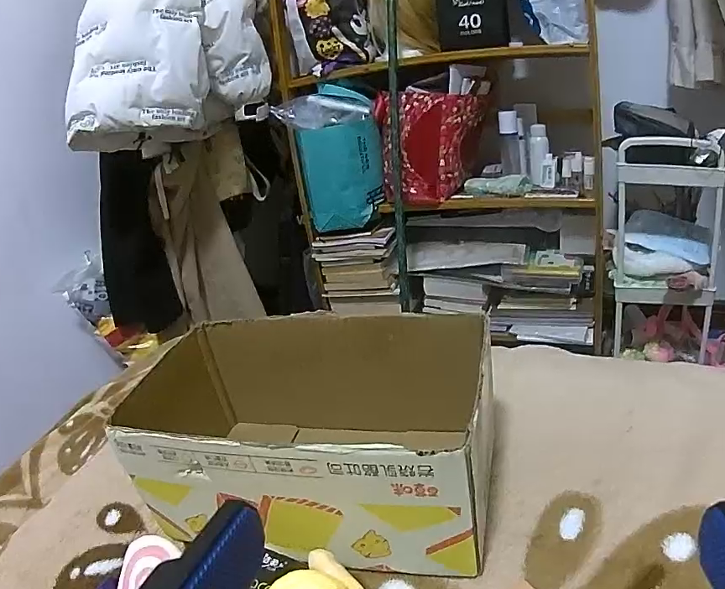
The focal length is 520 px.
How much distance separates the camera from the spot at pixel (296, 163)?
approximately 47.2 inches
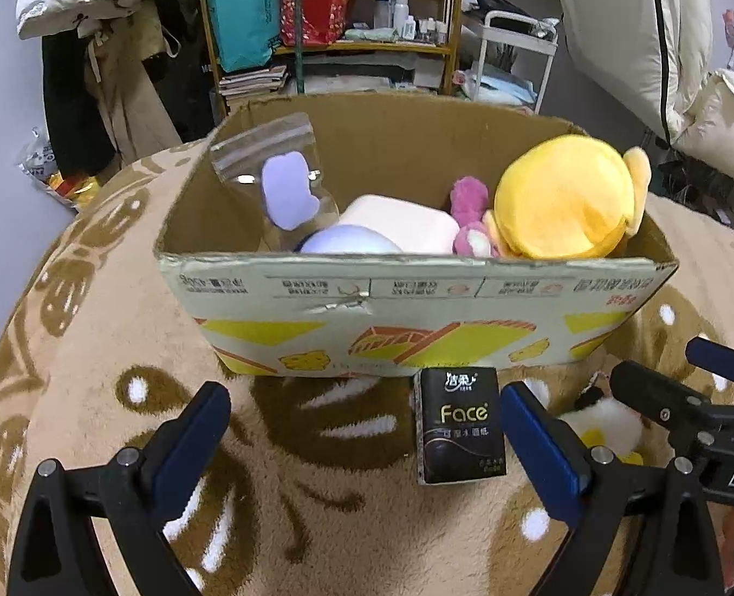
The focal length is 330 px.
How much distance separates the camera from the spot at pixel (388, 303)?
approximately 4.9 inches
